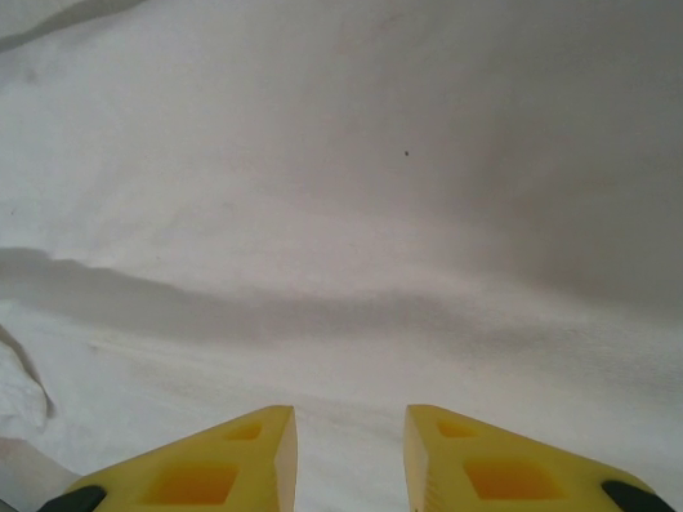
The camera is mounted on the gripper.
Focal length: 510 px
By my estimate, the spot at pixel (396, 295) is 5.0 inches from the camera.
By my estimate, the spot at pixel (373, 397) is 5.9 inches from the camera.
By my estimate, the spot at pixel (134, 75) is 5.6 inches from the camera.
By my estimate, the spot at pixel (675, 382) is 4.0 inches from the camera.
By my estimate, the spot at pixel (22, 112) is 7.0 inches from the camera.
